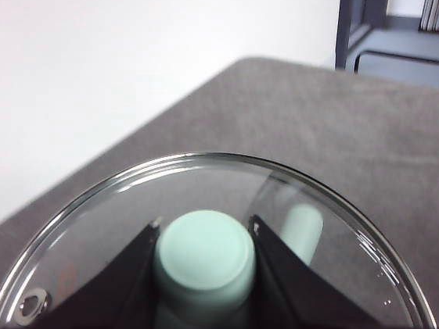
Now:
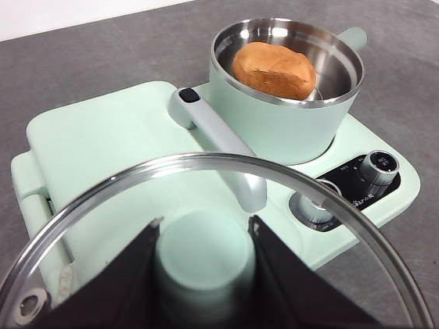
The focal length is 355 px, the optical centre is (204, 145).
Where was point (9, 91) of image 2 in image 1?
out of view
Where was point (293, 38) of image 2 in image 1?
hidden
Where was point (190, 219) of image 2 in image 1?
moved
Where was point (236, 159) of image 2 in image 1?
moved
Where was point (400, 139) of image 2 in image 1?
hidden
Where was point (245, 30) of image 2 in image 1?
hidden
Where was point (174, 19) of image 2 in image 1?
[50, 217]
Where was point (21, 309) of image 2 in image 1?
moved
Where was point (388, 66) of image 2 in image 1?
[342, 184]
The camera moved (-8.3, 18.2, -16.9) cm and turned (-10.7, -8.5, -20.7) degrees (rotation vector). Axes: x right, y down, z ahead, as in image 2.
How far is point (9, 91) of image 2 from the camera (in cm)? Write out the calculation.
In image 1: out of view, so can't triangulate
Depth by eye ≈ 51.9 cm
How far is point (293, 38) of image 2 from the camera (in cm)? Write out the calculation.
In image 1: hidden, so can't triangulate
Depth by eye ≈ 42.4 cm
